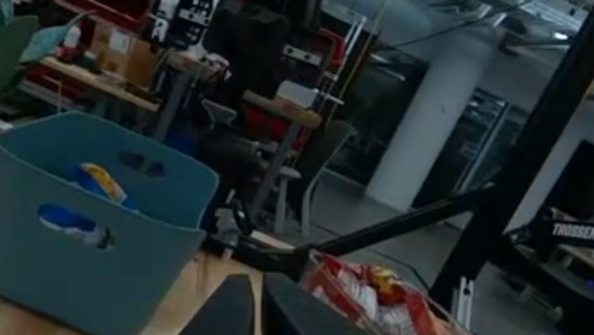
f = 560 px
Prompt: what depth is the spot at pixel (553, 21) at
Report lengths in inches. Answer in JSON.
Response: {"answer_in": 204.1}

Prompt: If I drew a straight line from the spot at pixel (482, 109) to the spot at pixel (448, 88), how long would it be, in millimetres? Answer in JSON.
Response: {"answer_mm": 367}

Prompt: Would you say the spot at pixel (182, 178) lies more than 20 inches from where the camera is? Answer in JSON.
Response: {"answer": true}

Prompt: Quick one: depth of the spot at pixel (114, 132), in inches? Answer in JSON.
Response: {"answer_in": 25.3}

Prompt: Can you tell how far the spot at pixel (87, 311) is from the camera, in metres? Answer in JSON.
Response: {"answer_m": 0.419}

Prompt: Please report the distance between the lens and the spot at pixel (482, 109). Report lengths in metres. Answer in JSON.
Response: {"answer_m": 5.315}

